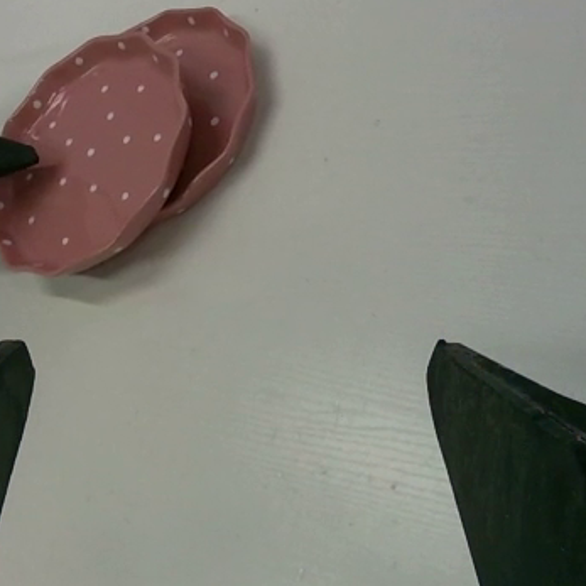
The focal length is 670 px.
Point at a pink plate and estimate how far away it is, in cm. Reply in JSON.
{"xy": [105, 120], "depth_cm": 50.6}
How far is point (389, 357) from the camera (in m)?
0.35
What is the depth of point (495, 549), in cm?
11.0
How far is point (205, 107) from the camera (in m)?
0.48
